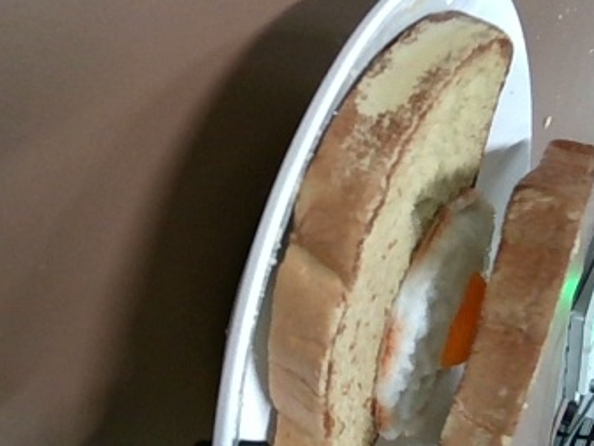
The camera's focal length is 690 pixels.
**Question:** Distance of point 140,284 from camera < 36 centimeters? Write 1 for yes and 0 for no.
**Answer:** 1

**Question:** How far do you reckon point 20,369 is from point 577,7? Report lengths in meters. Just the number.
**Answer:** 0.431

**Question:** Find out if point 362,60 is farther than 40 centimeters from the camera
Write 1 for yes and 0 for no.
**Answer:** 0

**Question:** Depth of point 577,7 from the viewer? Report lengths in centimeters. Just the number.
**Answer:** 44.8

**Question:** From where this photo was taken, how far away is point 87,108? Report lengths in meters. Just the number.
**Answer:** 0.129

